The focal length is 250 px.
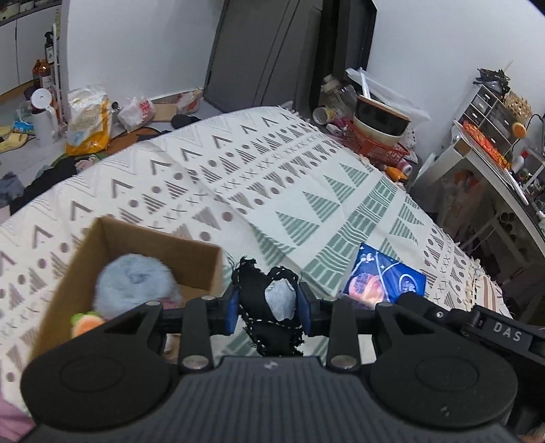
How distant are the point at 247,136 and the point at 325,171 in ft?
0.619

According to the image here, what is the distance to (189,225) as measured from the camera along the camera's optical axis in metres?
0.367

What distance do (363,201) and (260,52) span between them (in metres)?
1.113

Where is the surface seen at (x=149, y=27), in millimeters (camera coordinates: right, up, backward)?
(-605, 1002, -861)

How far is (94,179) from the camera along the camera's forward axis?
1.179ft

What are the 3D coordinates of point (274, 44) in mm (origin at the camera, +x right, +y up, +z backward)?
(23, 940, -1059)

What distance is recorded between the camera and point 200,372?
57 millimetres

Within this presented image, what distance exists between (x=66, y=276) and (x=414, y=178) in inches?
38.24

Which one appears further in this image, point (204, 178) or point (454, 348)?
point (204, 178)

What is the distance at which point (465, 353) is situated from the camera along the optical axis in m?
0.051

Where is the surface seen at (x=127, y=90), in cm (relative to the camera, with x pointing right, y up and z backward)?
(-75.8, 73.4, -105.3)

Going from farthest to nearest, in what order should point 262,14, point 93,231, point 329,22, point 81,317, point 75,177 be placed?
point 262,14
point 329,22
point 75,177
point 93,231
point 81,317

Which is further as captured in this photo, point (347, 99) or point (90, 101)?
point (90, 101)

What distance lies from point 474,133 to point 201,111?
1.426 metres

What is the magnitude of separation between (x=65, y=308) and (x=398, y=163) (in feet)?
2.711

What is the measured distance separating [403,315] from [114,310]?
240 millimetres

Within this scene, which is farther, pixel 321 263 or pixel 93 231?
pixel 321 263

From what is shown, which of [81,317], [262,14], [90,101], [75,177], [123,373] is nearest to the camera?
[123,373]

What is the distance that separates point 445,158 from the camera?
52.7 centimetres

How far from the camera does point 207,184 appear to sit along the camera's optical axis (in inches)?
16.92

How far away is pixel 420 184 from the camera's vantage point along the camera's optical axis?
69.4 cm

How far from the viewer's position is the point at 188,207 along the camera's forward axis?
15.06 inches

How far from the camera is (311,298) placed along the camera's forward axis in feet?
0.376
